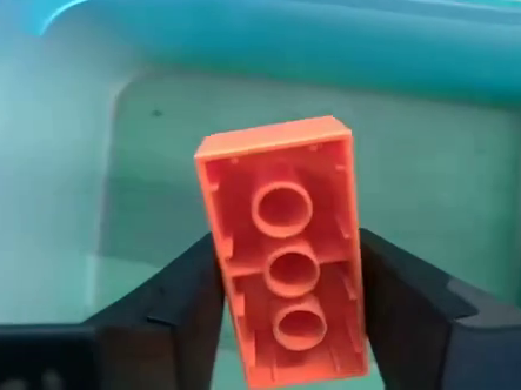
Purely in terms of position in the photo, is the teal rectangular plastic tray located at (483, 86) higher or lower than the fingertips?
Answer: higher
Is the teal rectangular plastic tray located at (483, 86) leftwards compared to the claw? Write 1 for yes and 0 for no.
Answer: 0
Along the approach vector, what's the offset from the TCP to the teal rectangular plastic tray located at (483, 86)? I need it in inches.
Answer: 1.9in
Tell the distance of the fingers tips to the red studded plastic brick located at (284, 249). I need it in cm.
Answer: 2.6cm
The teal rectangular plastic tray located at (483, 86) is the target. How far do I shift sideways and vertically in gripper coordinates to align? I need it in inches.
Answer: 2.9in to the right, 1.5in up
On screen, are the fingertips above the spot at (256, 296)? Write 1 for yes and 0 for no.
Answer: 1
